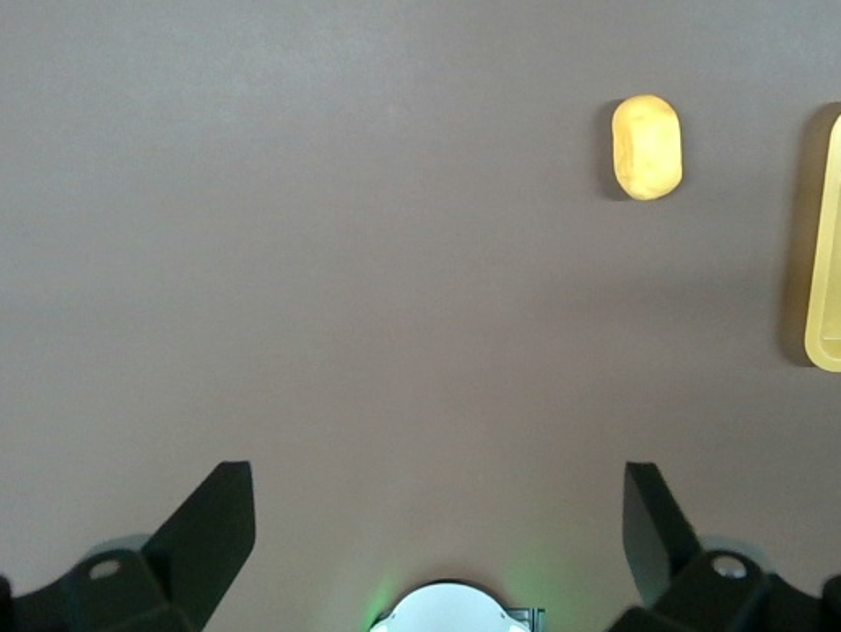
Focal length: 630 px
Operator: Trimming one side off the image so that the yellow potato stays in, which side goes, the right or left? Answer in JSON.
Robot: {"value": "left"}
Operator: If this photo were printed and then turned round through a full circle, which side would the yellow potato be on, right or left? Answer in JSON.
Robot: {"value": "right"}
